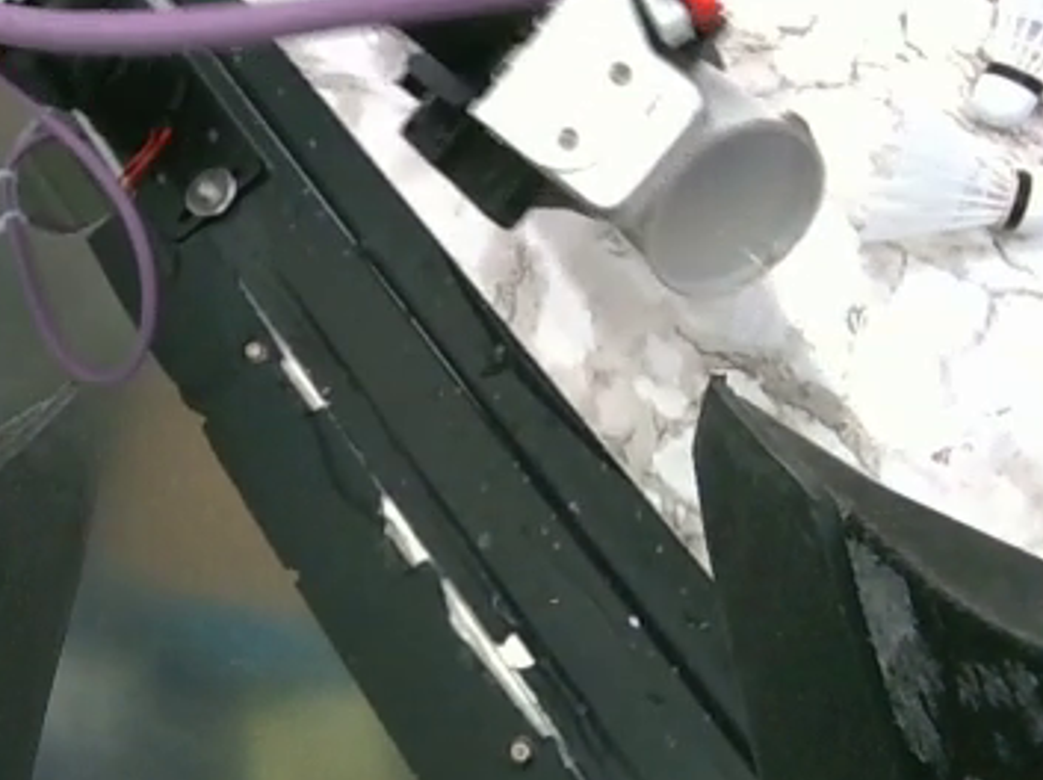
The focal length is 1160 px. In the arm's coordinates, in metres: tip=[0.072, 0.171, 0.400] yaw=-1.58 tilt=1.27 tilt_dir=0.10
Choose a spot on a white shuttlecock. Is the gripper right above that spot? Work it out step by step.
White shuttlecock: at (946, 181)
Where the gripper would land: (728, 636)
Error right in the picture ≈ 0.111 m
Error up in the picture ≈ 0.174 m
Picture right, in the arm's axes = (cos(yaw), sin(yaw)) = (cos(-1.58), sin(-1.58)) = (-0.009, -1.000)
Picture up, in the arm's axes = (-sin(yaw), cos(yaw)) = (1.000, -0.009)
Move = error right × picture right + error up × picture up = 0.111 × (-0.009, -1.000) + 0.174 × (1.000, -0.009) = (0.173, -0.113) m
Target = tip + move = (0.072, 0.171) + (0.173, -0.113) = (0.245, 0.058) m
Distance to move = √(0.173² + (-0.113)²) = 0.207 m
Lined up (within 0.02 m)? 0.207 ≥ 0.02, so no
